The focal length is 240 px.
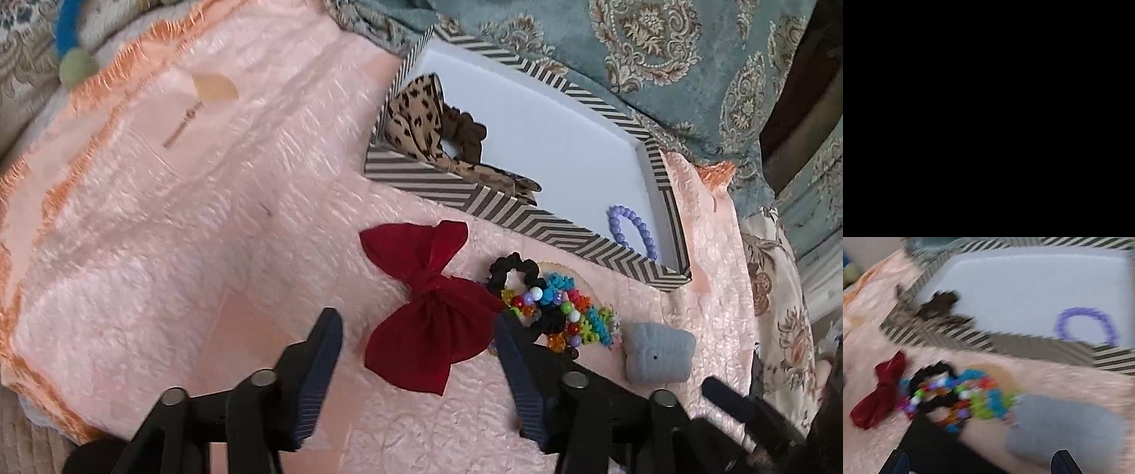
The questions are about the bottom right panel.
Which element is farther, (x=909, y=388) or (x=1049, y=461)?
(x=909, y=388)

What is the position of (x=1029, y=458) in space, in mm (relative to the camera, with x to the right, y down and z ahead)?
(28, 69, 153)

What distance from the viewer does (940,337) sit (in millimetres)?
281

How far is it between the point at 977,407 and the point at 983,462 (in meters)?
0.063

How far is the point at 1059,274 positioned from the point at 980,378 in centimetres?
20.3

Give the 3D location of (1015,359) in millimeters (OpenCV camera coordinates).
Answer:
(27, 4, 255)

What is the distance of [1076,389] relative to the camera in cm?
20.8

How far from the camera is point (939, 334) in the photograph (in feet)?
0.907

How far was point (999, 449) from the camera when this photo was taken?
18.9 centimetres

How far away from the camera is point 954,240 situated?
503mm

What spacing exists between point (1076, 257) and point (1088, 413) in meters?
0.291

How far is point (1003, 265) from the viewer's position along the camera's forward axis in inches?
15.59

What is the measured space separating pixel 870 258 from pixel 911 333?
63.2 cm

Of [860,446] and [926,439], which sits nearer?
[926,439]

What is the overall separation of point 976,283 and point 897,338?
153 mm

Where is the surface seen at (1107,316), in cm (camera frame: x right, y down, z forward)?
(13.4, -4.8, 25.2)

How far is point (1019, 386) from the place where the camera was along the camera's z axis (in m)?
0.230

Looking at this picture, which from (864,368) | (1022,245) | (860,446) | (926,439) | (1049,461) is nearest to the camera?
(1049,461)

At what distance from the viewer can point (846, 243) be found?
0.713 metres

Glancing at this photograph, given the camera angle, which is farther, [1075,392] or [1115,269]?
[1115,269]

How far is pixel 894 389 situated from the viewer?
0.253m

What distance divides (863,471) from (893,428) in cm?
5.9

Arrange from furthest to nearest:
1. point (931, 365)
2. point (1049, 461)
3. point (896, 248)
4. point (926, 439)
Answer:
point (896, 248) > point (931, 365) > point (926, 439) > point (1049, 461)
